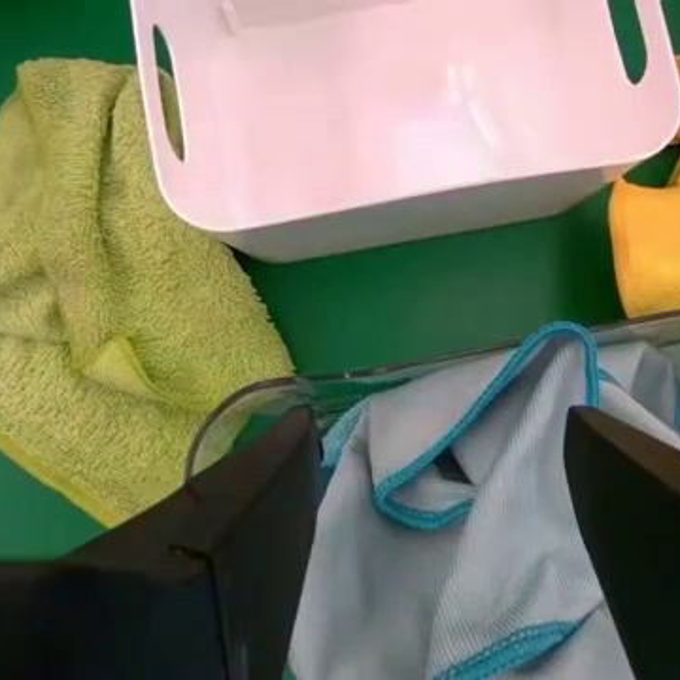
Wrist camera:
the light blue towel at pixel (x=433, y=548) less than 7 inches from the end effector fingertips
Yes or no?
yes
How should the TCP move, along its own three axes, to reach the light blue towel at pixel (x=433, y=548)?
right by 0.1 inches, down by 2.9 inches, forward by 2.5 inches
